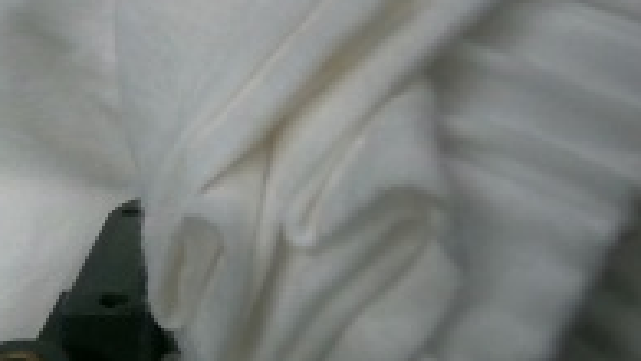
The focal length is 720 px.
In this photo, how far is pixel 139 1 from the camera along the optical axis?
0.256 ft

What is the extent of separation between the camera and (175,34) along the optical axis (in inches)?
2.92

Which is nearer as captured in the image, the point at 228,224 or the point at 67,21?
the point at 228,224

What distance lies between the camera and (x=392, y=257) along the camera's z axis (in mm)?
58

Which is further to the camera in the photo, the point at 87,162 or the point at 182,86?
the point at 87,162

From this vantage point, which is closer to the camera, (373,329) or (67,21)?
(373,329)

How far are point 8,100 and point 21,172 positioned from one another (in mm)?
14

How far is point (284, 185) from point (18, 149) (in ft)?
0.23

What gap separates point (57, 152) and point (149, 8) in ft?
0.15

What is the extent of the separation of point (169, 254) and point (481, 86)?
0.103ft

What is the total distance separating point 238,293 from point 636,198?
0.03 meters

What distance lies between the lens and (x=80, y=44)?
0.319 ft

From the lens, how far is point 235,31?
68 mm

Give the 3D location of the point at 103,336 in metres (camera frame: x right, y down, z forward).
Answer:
(-0.024, 0.017, 0.076)

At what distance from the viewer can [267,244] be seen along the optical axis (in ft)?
0.20

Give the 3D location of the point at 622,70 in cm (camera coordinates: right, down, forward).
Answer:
(2.3, -0.9, 5.9)

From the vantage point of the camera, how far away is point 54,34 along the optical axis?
0.319ft

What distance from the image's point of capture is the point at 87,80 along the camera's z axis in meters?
0.10

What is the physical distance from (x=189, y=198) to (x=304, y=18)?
0.02 m

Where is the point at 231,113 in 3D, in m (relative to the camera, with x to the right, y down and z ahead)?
(-0.008, -0.006, 0.064)

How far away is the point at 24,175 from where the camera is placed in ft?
0.38
